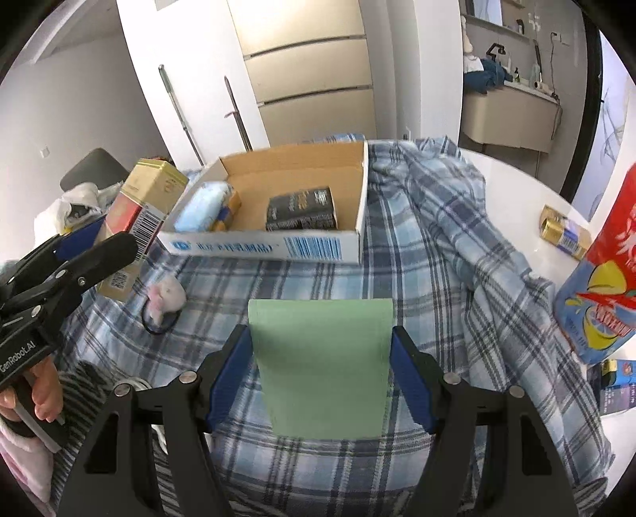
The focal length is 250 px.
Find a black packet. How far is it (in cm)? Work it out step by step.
Location: (302, 209)
Edge pixels: (267, 210), (334, 208)
Size in the image = sqrt((334 - 267)**2 + (210 - 208)**2) = 67 px
True size ~ 6.3 cm
Distance = focal length * true size / size in the image = 250 * 6.3 / 67 = 23.5 cm
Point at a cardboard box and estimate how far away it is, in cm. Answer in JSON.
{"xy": [262, 249], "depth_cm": 22.9}
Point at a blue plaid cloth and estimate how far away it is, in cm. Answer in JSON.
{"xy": [437, 239], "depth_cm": 20.8}
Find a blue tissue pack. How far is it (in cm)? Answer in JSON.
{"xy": [199, 207], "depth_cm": 24.9}
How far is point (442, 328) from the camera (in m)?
0.166
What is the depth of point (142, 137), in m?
2.290
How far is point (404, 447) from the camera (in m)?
0.119
